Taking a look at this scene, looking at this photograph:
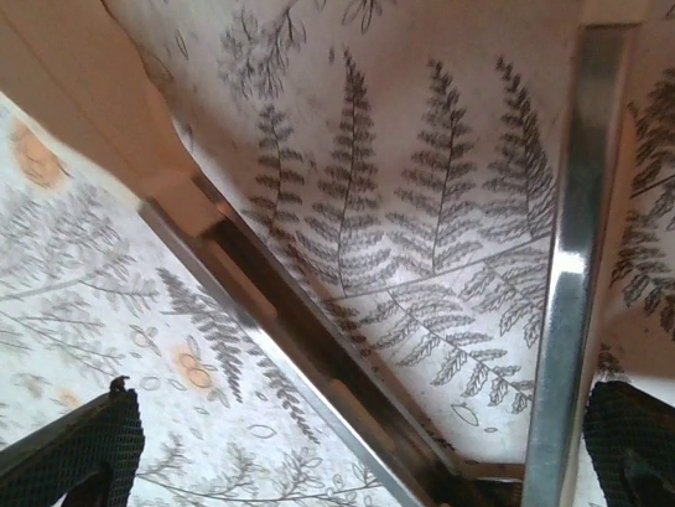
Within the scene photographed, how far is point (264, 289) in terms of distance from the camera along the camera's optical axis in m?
0.118

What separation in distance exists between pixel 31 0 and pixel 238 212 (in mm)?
64

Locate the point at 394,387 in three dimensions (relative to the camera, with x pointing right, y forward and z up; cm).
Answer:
(1.5, 12.8, -3.6)

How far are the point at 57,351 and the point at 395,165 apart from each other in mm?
157

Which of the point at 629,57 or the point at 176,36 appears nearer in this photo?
the point at 629,57

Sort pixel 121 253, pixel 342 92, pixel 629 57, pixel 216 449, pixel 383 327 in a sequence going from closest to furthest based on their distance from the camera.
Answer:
1. pixel 629 57
2. pixel 342 92
3. pixel 383 327
4. pixel 121 253
5. pixel 216 449

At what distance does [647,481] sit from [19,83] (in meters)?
0.141

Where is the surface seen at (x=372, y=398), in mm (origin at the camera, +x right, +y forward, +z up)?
(9, 126, -38)

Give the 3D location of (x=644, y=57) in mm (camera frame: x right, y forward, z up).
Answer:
(51, 78, 33)

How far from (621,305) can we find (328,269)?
0.065 meters

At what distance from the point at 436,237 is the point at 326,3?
53 mm

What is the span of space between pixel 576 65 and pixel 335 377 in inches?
3.41

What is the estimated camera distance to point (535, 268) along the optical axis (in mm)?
100

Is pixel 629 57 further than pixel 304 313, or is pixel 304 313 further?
pixel 304 313

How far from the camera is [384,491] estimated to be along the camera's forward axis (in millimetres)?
147

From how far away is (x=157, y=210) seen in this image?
106 millimetres

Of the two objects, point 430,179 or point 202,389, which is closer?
point 430,179

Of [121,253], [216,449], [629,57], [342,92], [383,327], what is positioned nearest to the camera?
[629,57]

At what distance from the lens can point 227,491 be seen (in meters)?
0.181

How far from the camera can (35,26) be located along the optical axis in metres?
0.106

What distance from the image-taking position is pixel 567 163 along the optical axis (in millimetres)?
76

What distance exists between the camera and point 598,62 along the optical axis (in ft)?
0.232

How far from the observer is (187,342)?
6.07 inches
